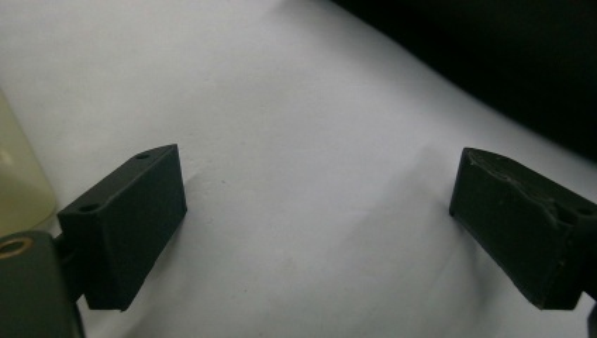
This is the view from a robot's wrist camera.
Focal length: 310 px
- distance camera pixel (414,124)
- About 11.5 centimetres from the camera.
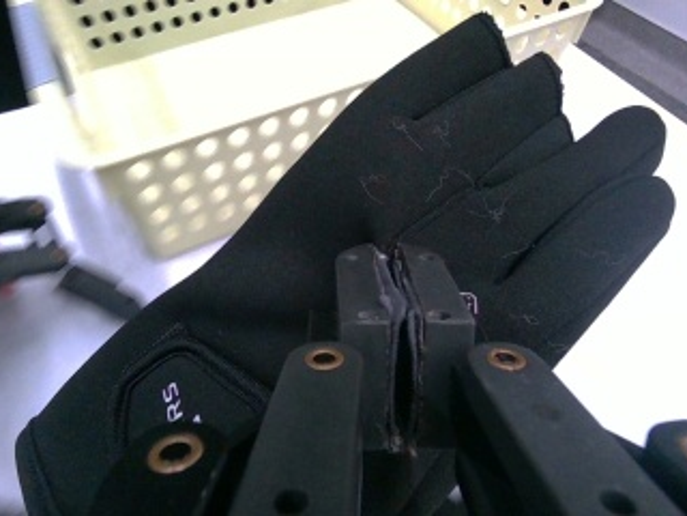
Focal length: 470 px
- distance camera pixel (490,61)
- About 13.7 centimetres from the camera.
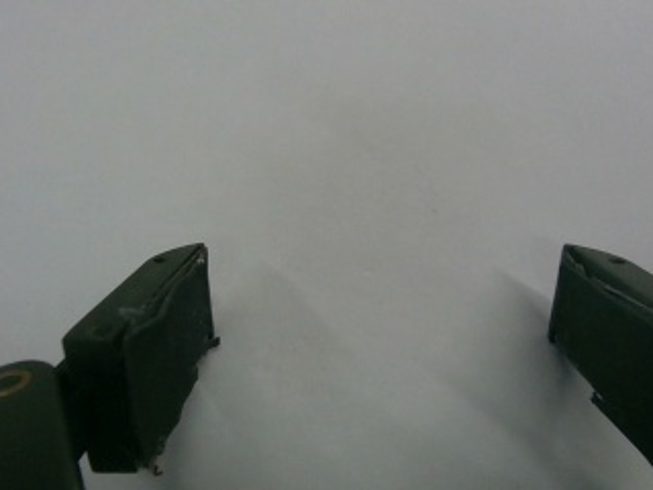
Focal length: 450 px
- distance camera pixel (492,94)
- About 14.5 centimetres from the camera.
